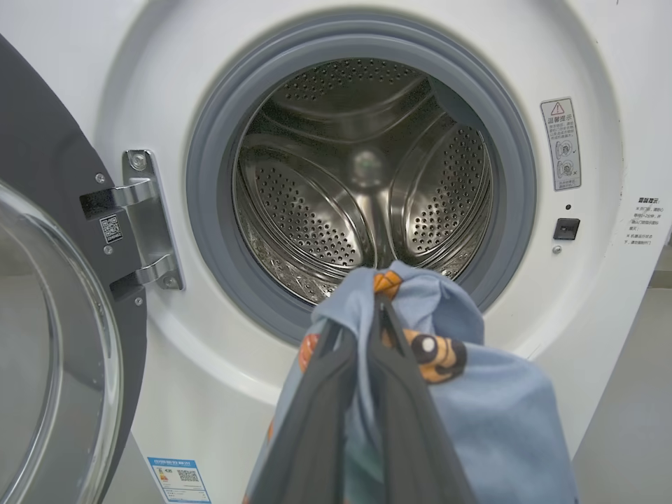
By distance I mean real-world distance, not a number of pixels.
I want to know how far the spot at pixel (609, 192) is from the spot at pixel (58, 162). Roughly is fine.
About 0.45 meters.

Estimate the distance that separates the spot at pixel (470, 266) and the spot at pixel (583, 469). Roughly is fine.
About 0.46 meters.

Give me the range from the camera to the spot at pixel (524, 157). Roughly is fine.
About 0.30 meters.

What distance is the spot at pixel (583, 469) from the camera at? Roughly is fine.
About 0.53 meters.

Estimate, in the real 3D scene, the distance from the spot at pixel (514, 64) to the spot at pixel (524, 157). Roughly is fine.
About 0.08 meters.

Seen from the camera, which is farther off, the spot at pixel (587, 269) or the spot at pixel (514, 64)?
The spot at pixel (587, 269).

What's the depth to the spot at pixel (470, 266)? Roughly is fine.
About 0.38 meters.

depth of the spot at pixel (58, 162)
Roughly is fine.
About 0.25 meters.

